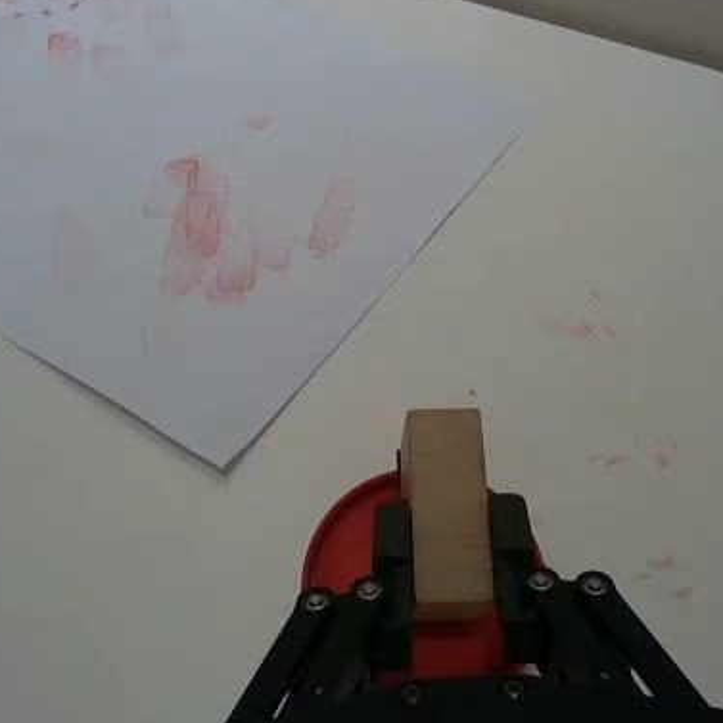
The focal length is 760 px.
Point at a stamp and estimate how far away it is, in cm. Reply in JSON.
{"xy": [447, 507], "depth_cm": 16.5}
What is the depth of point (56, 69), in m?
0.297
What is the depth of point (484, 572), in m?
0.159
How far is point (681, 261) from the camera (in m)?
0.283
